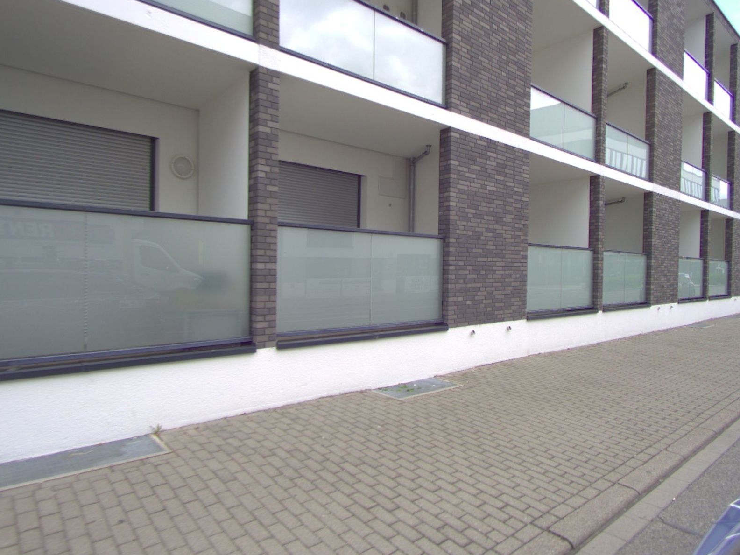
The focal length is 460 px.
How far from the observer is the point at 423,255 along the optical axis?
617 centimetres

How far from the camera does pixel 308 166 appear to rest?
7113mm

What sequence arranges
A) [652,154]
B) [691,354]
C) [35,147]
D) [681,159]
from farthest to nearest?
[681,159]
[652,154]
[691,354]
[35,147]

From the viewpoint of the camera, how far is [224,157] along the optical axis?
17.2 ft

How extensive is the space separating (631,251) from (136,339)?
10401 mm

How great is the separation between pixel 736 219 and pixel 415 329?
16010 millimetres

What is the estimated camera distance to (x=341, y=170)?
24.6 ft

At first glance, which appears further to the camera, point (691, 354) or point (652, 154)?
point (652, 154)

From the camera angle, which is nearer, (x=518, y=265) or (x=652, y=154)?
(x=518, y=265)

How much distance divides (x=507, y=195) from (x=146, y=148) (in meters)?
5.12

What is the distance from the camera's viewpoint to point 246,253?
15.2 ft

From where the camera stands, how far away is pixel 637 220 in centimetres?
1231

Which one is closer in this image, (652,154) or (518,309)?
(518,309)

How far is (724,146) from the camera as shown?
16.9 meters

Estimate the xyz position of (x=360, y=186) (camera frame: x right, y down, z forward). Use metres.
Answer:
(-0.15, -1.46, 7.72)

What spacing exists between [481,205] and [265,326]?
3724 millimetres

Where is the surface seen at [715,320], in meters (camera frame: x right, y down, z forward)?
(9.93, 1.18, 13.28)

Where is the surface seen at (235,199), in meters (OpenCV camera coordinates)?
(-1.44, -0.81, 4.99)

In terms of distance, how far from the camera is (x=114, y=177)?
544cm

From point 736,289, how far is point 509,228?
13753 millimetres

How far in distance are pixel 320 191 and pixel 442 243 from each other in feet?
7.06

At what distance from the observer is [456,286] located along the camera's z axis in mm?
6451

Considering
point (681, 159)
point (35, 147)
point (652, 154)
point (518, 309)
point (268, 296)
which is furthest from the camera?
point (681, 159)
